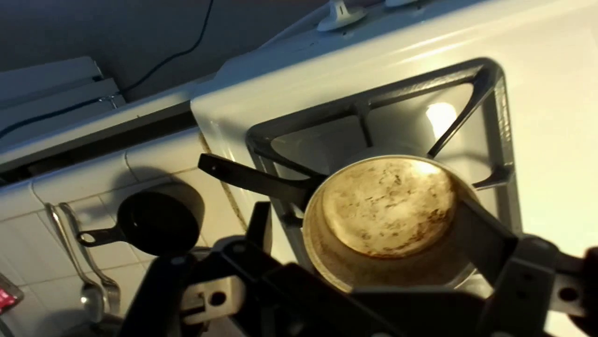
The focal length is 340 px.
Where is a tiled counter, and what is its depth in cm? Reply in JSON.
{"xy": [27, 248], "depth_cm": 50.8}
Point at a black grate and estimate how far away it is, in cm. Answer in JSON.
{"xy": [500, 140], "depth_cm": 35.0}
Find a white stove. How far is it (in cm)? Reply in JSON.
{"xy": [556, 117], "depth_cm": 33.1}
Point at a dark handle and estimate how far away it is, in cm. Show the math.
Location: (252, 178)
Edge pixels: (204, 172), (313, 192)
Size in pixels = sqrt((313 - 204)^2 + (192 - 172)^2) = 111 px
Real size: about 10.1 cm
Depth = focal length * real size / size in pixels = 340 * 10.1 / 111 = 30.9 cm
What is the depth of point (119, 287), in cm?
51.3
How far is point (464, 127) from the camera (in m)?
0.370
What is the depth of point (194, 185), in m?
0.413
